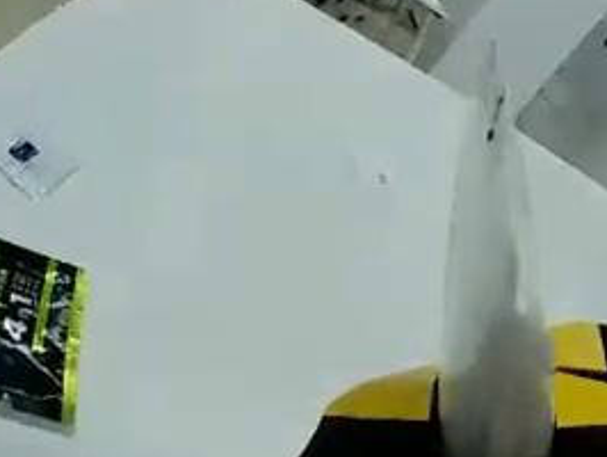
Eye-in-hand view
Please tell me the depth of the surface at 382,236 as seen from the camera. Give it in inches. 21.3 in
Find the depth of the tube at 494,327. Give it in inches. 2.7 in
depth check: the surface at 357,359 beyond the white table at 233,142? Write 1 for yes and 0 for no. 0
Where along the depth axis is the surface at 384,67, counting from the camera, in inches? 38.5 in
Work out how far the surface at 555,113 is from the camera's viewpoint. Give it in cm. 325.3 cm
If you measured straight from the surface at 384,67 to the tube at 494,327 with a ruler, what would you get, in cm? 98.5 cm
